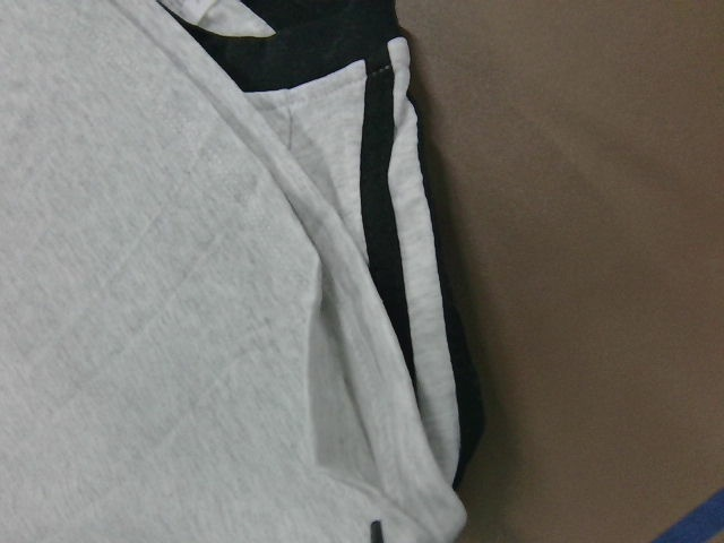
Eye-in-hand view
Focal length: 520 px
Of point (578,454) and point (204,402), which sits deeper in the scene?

point (204,402)

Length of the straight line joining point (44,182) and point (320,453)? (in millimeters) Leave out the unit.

168

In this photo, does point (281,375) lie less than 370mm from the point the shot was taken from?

yes

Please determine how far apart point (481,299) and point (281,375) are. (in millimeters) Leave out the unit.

82

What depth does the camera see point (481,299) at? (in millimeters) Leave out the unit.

185

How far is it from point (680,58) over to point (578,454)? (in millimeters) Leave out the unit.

134

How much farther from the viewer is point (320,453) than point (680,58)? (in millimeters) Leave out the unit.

29

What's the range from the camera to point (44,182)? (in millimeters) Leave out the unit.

231

